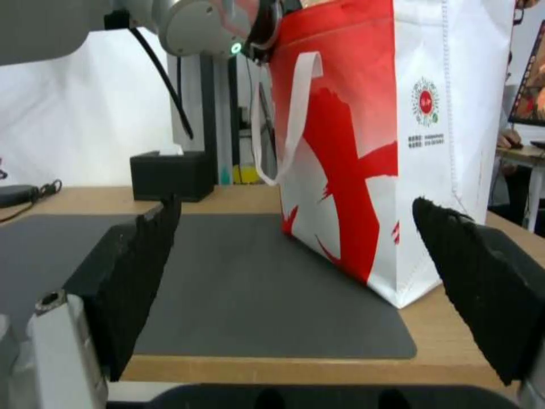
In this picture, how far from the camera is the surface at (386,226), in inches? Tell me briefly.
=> From the lens, the surface at (386,226) is about 13.5 in away.
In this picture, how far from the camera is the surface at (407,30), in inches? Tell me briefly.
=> From the lens, the surface at (407,30) is about 12.6 in away.
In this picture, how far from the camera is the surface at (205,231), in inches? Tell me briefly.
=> From the lens, the surface at (205,231) is about 23.0 in away.
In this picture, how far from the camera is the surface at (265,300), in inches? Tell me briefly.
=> From the lens, the surface at (265,300) is about 15.2 in away.
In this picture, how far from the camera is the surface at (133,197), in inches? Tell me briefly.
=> From the lens, the surface at (133,197) is about 32.0 in away.
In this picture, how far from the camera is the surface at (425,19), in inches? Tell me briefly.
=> From the lens, the surface at (425,19) is about 13.1 in away.
